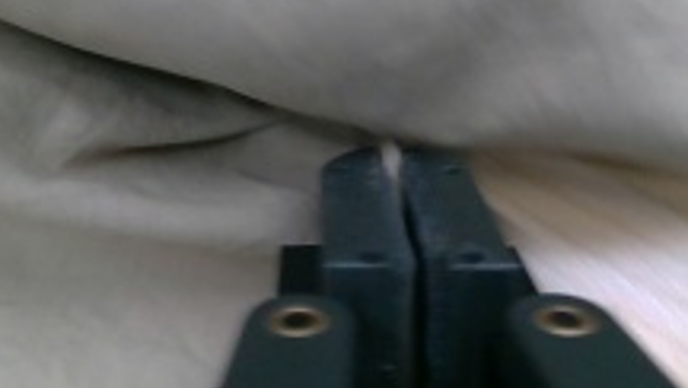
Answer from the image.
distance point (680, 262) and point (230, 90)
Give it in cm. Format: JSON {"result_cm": 8.1}
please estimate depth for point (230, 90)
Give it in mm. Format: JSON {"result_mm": 113}
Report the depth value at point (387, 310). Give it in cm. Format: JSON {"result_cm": 7.7}
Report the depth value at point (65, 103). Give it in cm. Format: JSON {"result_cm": 10.6}
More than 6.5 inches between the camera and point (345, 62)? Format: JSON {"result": false}
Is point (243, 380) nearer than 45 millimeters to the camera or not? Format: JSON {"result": false}
